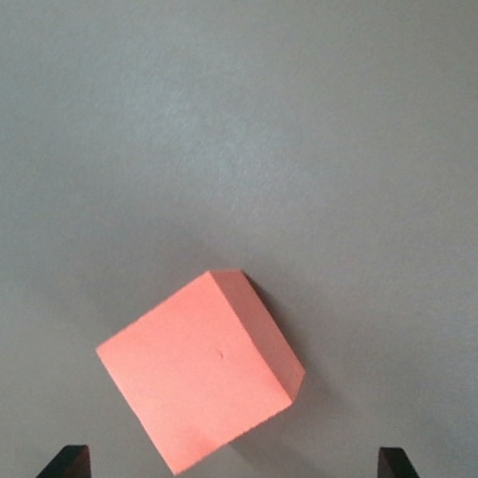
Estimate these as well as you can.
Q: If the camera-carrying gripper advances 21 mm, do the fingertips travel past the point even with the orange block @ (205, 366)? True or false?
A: False.
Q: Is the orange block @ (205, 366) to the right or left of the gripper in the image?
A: Left.
